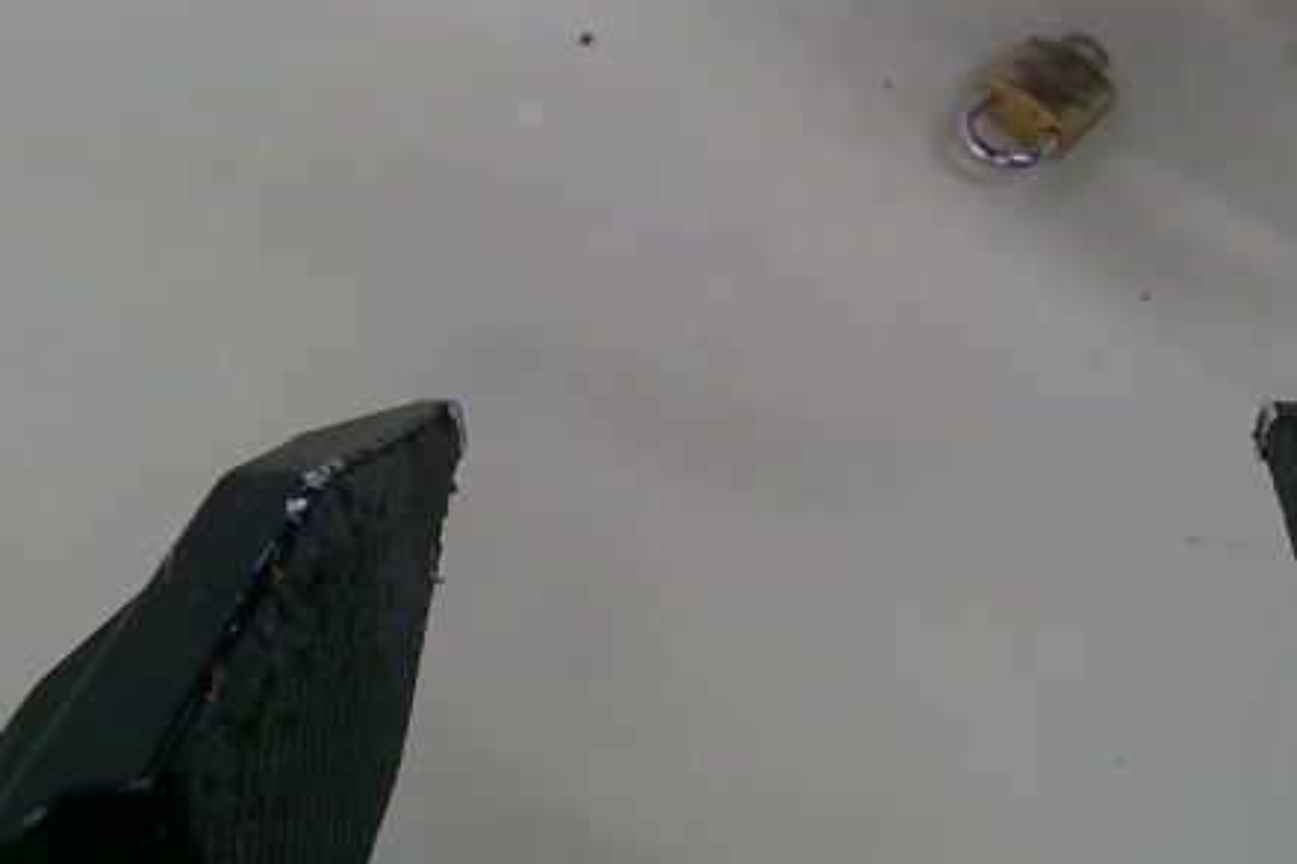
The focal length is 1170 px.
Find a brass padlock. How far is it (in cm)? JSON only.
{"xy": [1044, 95], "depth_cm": 24.7}
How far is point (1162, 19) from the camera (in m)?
0.276
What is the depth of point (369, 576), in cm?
7.9
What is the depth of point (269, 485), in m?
0.073
